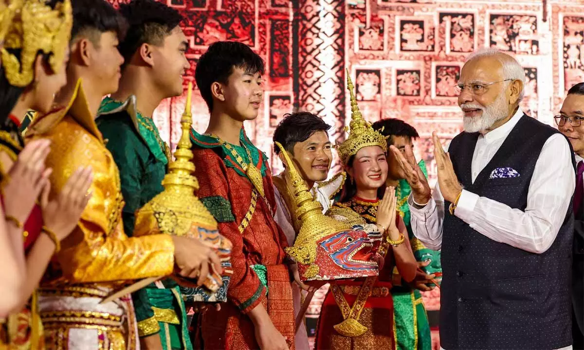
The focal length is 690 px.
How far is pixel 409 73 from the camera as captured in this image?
588cm

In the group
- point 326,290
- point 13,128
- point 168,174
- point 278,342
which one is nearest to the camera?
point 13,128

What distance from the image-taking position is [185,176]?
6.01 feet

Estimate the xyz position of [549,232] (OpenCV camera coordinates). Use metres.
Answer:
(1.05, 0.23, 2.83)

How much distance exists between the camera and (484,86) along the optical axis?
3172mm

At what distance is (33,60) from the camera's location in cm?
151

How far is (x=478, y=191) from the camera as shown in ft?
9.85

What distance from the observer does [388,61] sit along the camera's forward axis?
231 inches

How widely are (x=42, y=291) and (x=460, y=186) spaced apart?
1857 mm

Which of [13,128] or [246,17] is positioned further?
[246,17]

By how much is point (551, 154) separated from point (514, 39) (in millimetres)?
3332

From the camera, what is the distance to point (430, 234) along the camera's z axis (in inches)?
129

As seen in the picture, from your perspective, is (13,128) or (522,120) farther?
(522,120)

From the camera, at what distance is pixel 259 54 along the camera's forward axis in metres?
5.74

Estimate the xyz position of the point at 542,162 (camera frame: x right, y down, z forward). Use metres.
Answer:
(1.05, -0.05, 2.90)

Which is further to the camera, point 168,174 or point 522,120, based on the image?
point 522,120

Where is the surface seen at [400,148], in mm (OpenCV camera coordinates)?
(666, -160, 4270)

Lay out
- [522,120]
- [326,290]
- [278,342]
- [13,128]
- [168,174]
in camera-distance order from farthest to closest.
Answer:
[326,290] > [522,120] > [278,342] > [168,174] > [13,128]

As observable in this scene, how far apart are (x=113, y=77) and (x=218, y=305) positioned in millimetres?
966

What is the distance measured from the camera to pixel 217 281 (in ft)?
5.99

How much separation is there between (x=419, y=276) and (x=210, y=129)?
5.36 ft

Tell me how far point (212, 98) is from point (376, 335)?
1.49 m

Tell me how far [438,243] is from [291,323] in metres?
0.95
